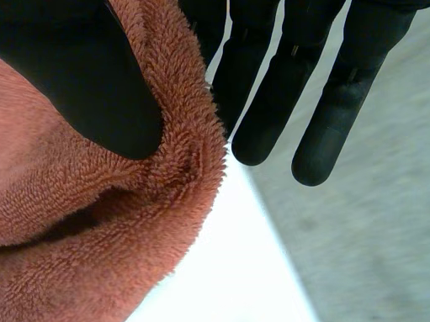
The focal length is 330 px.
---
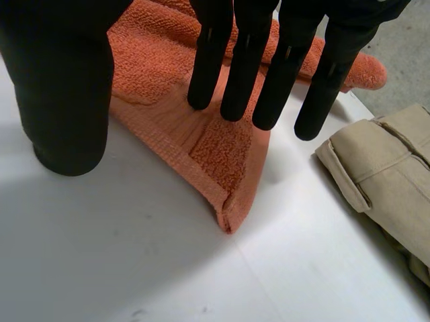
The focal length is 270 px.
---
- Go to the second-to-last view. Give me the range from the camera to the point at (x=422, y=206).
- Close to 564 mm.
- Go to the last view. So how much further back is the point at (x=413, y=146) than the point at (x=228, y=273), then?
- Around 81 mm deeper.
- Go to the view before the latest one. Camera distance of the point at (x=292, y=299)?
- 614 mm, roughly.
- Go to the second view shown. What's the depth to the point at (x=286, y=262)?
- The camera is 157 mm from the point at (x=286, y=262).
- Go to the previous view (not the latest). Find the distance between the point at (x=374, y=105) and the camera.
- Roughly 613 mm from the viewpoint.
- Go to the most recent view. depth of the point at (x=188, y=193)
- Maybe 151 mm.
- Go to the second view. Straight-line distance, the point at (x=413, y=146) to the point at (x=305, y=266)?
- Around 145 mm.
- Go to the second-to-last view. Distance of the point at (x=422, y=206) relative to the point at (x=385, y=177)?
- The distance is about 75 mm.
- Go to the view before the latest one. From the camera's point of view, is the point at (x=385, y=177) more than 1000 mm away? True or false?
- false
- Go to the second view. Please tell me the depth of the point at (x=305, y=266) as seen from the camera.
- Estimated at 162 mm.
